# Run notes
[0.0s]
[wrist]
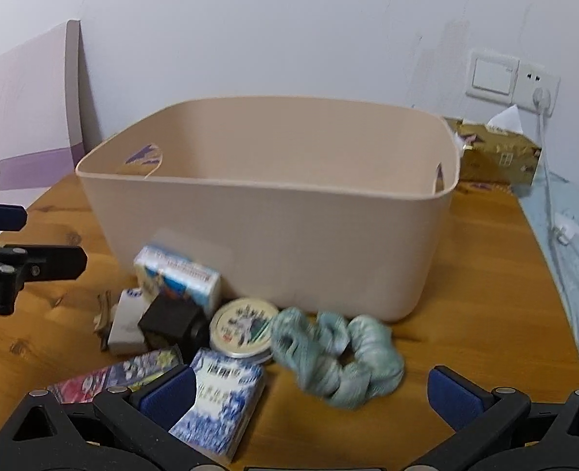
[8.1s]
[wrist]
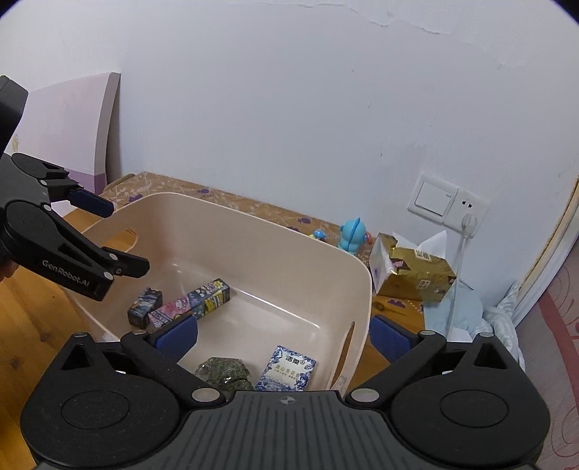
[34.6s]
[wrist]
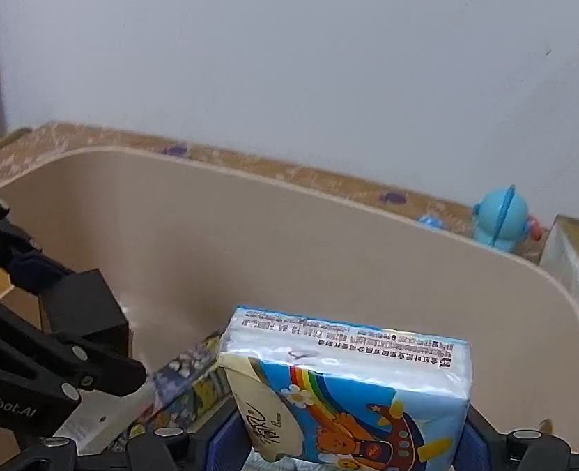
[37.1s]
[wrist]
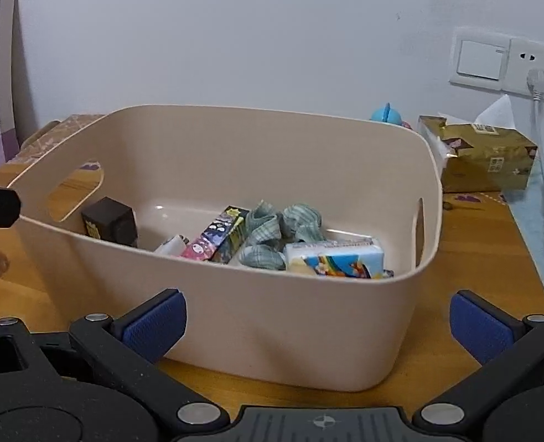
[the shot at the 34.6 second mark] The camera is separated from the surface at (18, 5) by 59.9 centimeters.
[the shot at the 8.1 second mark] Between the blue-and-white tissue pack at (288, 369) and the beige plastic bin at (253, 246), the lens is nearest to the blue-and-white tissue pack.
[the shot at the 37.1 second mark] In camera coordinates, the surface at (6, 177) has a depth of 53.6 centimeters.
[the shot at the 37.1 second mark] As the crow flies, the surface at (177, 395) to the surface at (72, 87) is 79.1 centimeters.
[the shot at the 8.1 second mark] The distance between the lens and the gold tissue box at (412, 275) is 39.3 centimeters.
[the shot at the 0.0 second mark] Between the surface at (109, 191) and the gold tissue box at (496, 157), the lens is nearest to the surface at (109, 191).
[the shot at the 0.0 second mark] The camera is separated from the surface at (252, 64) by 62.9 centimeters.
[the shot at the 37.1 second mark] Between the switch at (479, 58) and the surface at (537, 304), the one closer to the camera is the surface at (537, 304).
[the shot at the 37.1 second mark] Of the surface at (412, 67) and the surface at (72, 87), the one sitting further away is the surface at (72, 87).
